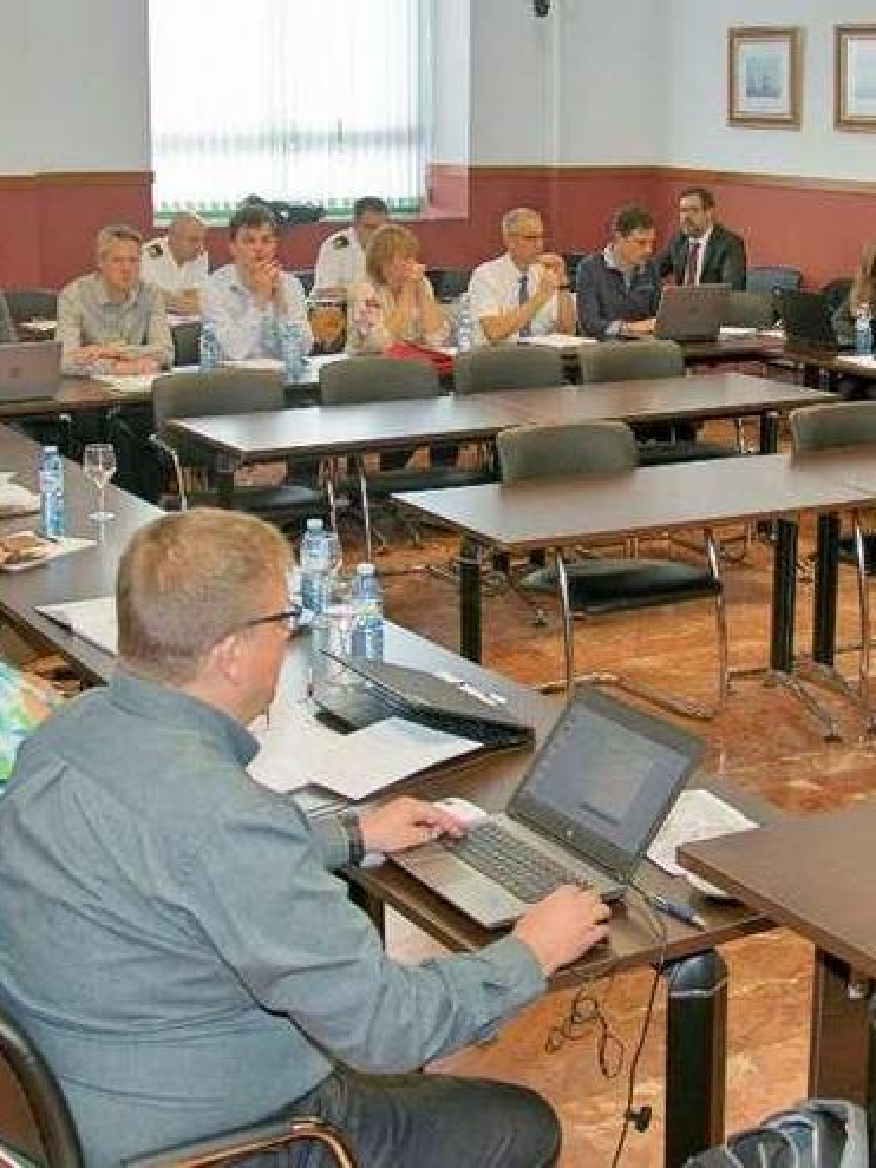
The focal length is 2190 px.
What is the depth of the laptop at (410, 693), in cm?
395.1
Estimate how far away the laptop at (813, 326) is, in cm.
961.7
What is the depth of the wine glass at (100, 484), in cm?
596.7
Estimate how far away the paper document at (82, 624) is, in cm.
466.8
